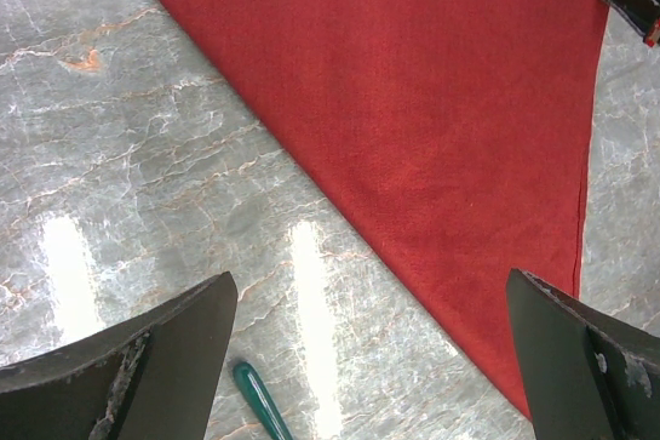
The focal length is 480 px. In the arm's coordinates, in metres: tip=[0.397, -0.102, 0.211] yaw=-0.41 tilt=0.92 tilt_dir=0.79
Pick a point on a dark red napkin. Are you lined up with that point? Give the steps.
Dark red napkin: pixel (418, 63)
Going straight down, the gripper lands at: (249, 237)
Error right in the image ~ 0.134 m
Error up in the image ~ 0.134 m
Image right, in the arm's axes = (cos(yaw), sin(yaw)) = (cos(-0.41), sin(-0.41)) = (0.917, -0.399)
Image up, in the arm's axes = (-sin(yaw), cos(yaw)) = (0.399, 0.917)
Move = error right * image right + error up * image up = 0.134 * (0.917, -0.399) + 0.134 * (0.399, 0.917) = (0.176, 0.069) m
New position = tip + move = (0.397, -0.102) + (0.176, 0.069) = (0.573, -0.033) m
Distance to move = sqrt(0.176**2 + 0.069**2) = 0.189 m
Lined up (within 0.02 m)? 0.189 >= 0.02, so no
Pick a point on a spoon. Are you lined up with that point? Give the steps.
Spoon: pixel (248, 381)
Going straight down, the gripper lands at: (249, 237)
Error right in the image ~ -0.003 m
Error up in the image ~ -0.098 m
Image right, in the arm's axes = (cos(yaw), sin(yaw)) = (cos(-0.41), sin(-0.41)) = (0.917, -0.399)
Image up, in the arm's axes = (-sin(yaw), cos(yaw)) = (0.399, 0.917)
Move = error right * image right + error up * image up = -0.003 * (0.917, -0.399) + (-0.098) * (0.399, 0.917) = (-0.042, -0.089) m
New position = tip + move = (0.397, -0.102) + (-0.042, -0.089) = (0.355, -0.191) m
Distance to move = sqrt((-0.042)**2 + (-0.089)**2) = 0.098 m
Lined up (within 0.02 m)? 0.098 >= 0.02, so no
